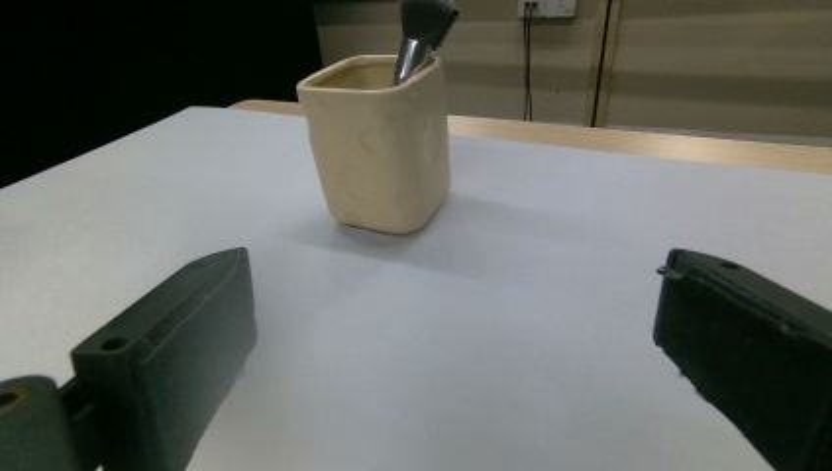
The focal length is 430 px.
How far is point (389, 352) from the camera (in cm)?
23.0
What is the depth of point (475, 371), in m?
0.21
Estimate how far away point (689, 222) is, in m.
0.29
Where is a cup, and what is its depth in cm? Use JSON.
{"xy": [377, 144], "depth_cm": 26.4}
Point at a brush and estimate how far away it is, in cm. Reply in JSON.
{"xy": [422, 34], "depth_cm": 27.4}
